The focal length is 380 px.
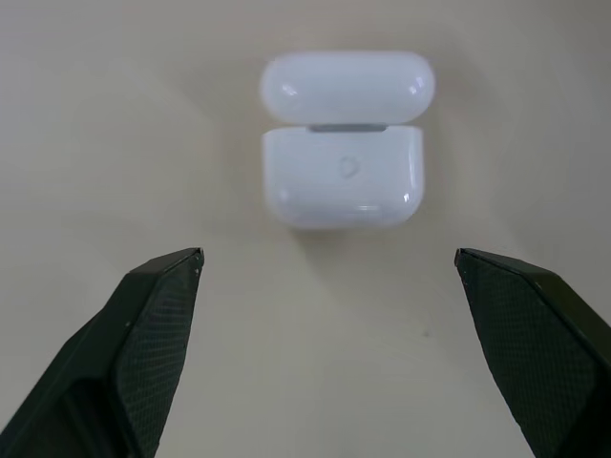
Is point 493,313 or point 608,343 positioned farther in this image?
point 493,313

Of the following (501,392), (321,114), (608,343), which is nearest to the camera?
(608,343)

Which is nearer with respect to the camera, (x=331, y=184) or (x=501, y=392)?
(x=501, y=392)

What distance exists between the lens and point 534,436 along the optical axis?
6.8 cm

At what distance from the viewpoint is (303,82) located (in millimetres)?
101

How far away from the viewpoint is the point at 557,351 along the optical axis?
6.5 centimetres

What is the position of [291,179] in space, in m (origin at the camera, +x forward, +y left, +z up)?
(0.106, 0.004, 0.014)

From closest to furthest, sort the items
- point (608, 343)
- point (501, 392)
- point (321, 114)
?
point (608, 343) < point (501, 392) < point (321, 114)

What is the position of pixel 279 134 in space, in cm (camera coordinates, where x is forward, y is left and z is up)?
(10.7, 0.7, 2.8)

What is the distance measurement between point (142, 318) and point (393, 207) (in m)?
0.070

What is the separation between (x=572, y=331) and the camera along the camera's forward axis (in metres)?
0.062

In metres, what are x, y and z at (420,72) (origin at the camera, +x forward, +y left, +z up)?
(0.101, -0.031, 0.043)

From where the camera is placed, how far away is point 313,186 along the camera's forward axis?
0.105 meters

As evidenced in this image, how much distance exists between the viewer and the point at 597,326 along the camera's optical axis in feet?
0.203

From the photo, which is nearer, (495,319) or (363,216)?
(495,319)

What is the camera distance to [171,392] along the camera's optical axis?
75 mm

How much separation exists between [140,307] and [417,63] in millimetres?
91

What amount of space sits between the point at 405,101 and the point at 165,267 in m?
0.075

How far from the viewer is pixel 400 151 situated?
0.104 meters

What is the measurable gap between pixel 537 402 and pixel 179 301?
0.073 metres

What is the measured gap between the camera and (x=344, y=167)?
10.4 cm

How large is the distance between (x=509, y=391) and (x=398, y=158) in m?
0.062

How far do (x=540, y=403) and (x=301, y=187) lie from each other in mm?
73
